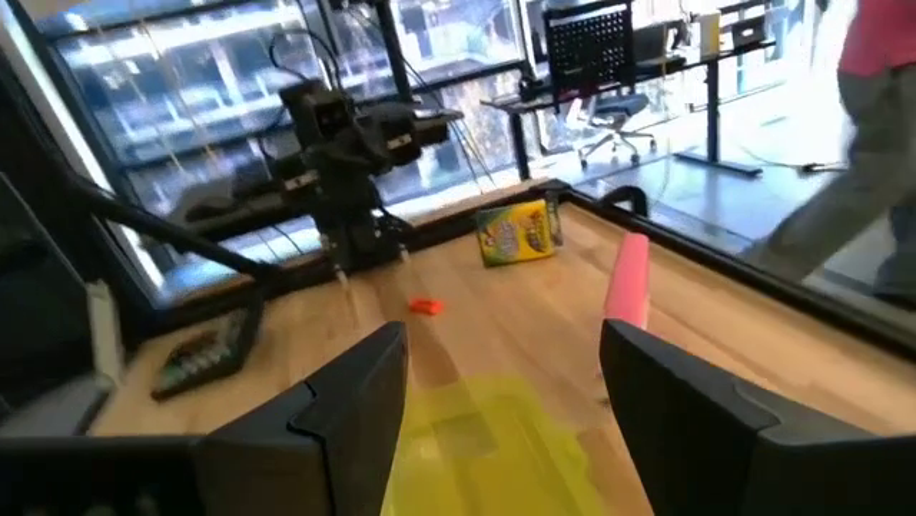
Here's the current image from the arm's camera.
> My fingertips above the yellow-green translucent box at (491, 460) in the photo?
yes
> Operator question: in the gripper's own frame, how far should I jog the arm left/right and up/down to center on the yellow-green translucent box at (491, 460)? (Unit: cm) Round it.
right by 1; down by 22
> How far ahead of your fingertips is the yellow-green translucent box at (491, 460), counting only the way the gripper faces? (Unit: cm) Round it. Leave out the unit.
19
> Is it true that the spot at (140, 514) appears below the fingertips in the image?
yes
